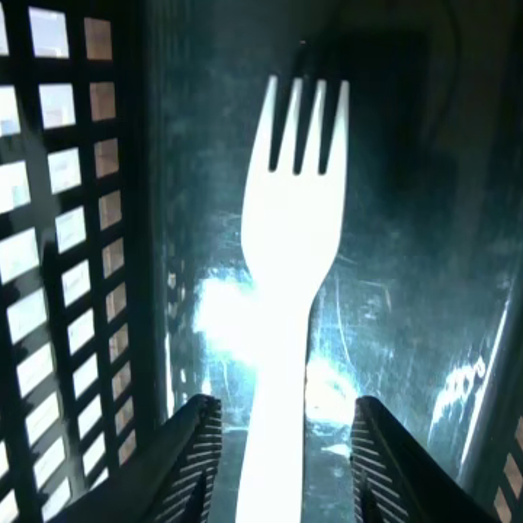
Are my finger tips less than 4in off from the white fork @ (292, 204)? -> yes
